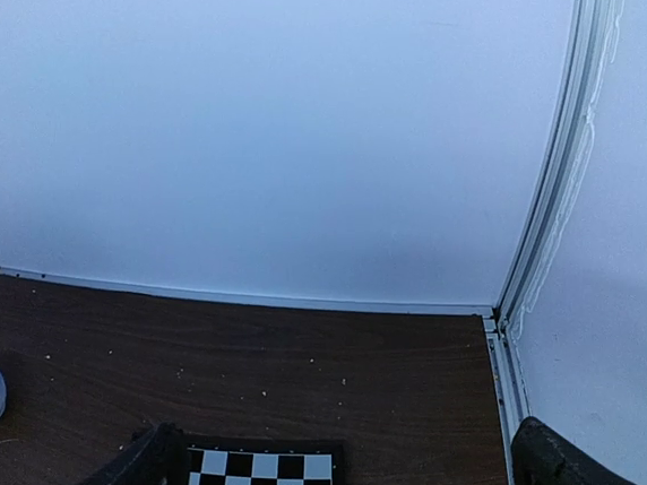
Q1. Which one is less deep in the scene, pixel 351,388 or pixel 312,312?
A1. pixel 351,388

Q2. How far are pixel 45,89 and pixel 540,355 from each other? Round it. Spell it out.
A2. eighty-five centimetres

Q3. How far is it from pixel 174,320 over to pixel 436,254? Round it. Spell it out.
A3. forty-four centimetres

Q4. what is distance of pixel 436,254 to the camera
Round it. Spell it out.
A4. fifty-six centimetres

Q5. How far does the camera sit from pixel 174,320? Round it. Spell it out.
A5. sixty-one centimetres

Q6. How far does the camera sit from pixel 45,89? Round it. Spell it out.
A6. forty-six centimetres

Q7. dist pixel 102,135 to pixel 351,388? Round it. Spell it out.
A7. fifty-two centimetres

